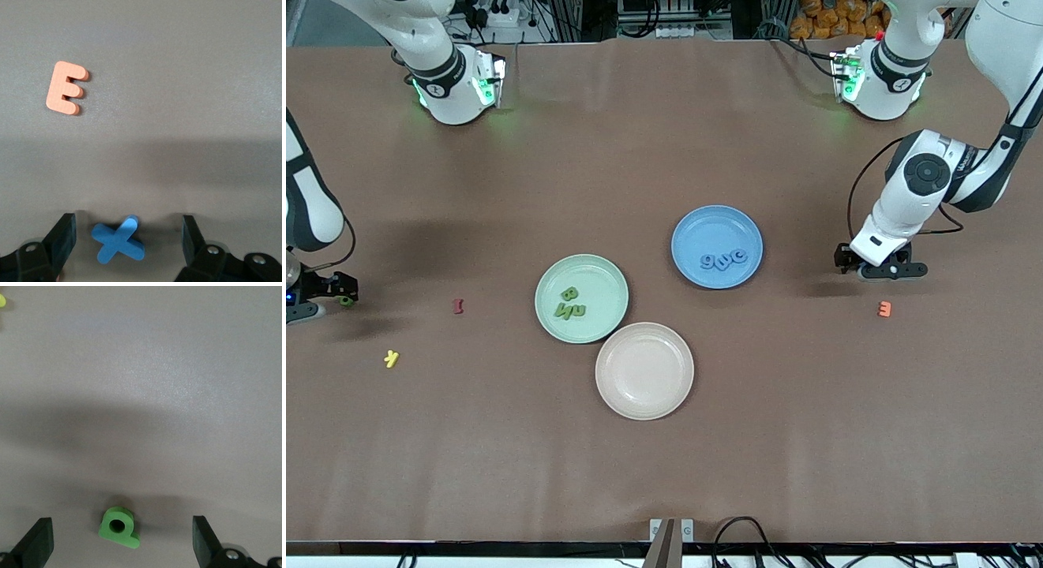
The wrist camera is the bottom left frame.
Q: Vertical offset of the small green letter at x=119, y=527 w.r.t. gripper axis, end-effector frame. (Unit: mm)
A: Down by 12 millimeters.
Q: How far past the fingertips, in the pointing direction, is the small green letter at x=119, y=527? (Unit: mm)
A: 14 millimeters.
